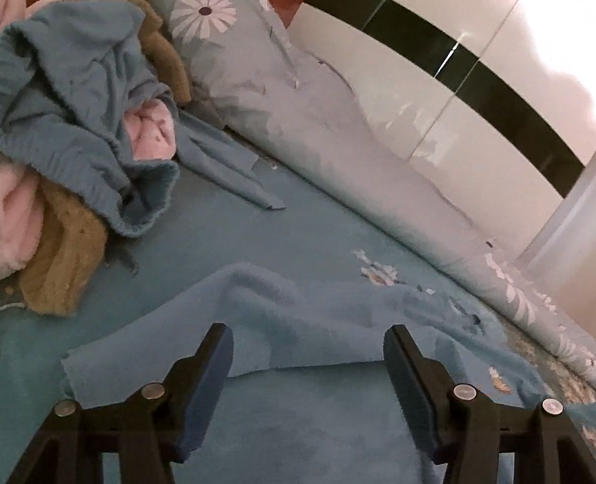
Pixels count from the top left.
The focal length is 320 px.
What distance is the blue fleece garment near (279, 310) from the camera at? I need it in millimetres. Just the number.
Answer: 222
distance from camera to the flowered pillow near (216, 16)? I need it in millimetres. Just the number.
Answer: 510
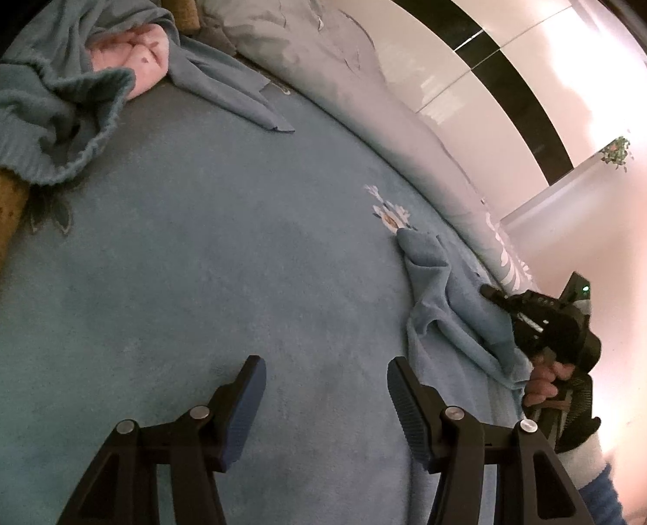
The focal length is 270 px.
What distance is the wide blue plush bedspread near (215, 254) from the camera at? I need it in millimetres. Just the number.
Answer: 140
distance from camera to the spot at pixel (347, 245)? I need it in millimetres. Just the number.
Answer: 229
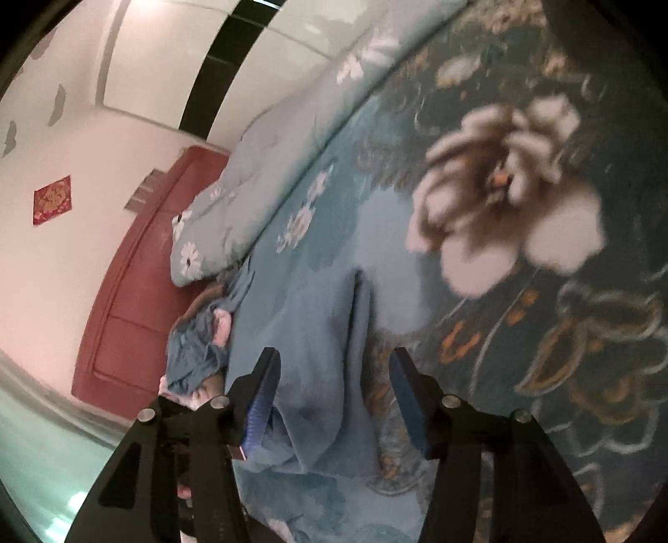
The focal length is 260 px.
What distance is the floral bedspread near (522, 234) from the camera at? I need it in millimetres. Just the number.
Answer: 105
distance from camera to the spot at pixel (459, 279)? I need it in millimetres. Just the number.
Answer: 135
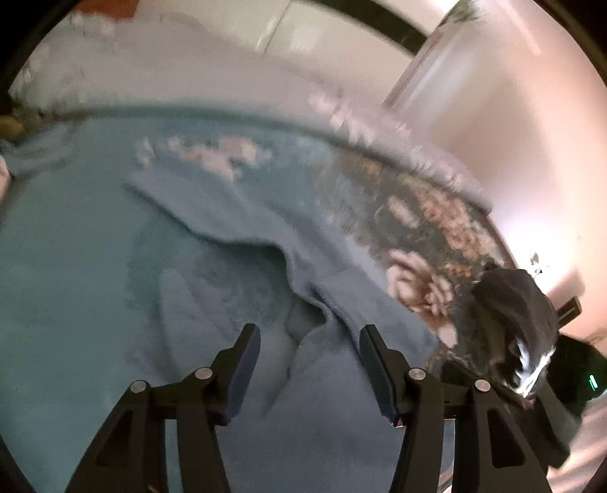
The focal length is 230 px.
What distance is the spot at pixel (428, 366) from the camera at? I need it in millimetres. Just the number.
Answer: 236
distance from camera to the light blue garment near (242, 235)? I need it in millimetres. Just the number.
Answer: 245
